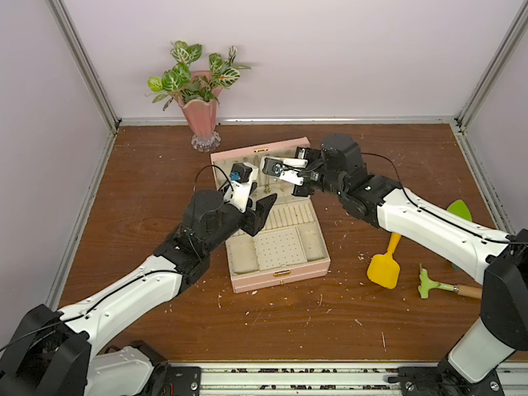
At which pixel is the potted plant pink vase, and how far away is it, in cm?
(197, 93), 103.4 cm
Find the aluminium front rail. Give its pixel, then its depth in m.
(233, 386), 0.769 m
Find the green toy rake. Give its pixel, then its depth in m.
(426, 283), 0.888 m
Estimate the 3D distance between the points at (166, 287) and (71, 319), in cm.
14.4
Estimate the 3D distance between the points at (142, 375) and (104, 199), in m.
0.566
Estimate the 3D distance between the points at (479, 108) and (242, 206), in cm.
90.6
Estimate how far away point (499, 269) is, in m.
0.446
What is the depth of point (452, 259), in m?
0.519
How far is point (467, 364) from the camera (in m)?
0.614
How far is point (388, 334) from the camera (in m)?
0.820
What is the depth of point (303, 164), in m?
0.735
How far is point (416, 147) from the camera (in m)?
1.173
